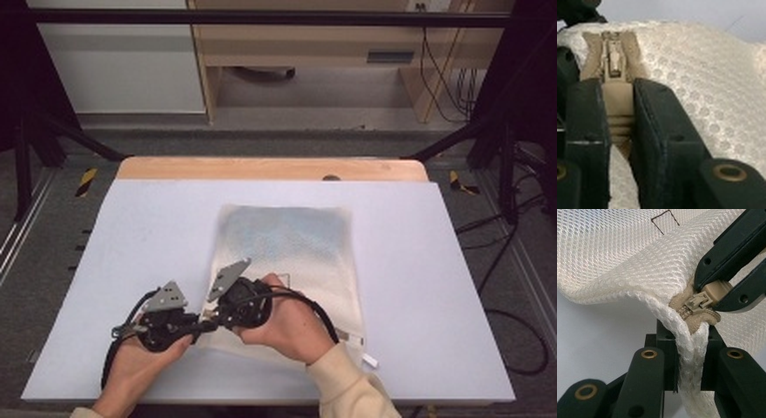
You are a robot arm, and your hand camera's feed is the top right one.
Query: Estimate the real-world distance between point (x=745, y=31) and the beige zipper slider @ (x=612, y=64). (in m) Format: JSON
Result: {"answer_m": 0.118}
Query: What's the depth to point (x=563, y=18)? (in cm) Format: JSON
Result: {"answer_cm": 12.5}
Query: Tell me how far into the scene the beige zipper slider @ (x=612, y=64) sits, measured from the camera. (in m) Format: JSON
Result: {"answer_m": 0.098}
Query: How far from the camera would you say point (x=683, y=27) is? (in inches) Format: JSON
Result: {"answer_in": 4.6}
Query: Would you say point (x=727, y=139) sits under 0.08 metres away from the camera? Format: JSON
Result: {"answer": false}
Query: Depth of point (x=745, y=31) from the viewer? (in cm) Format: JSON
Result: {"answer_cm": 20.0}
